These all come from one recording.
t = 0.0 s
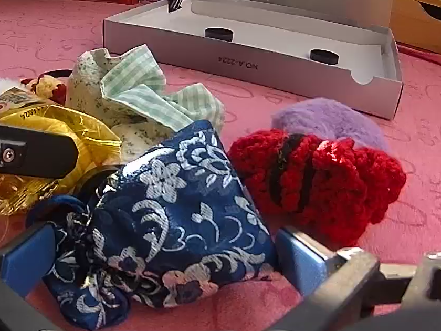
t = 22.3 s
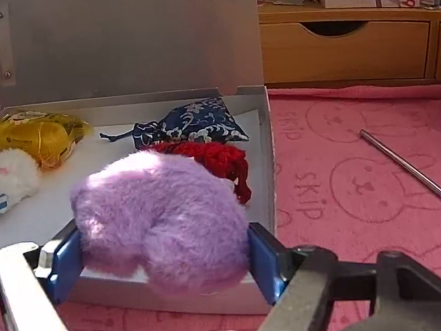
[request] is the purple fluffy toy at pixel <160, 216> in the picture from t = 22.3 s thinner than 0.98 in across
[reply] No.
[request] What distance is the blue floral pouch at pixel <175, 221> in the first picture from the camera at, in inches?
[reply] 5.5 in.
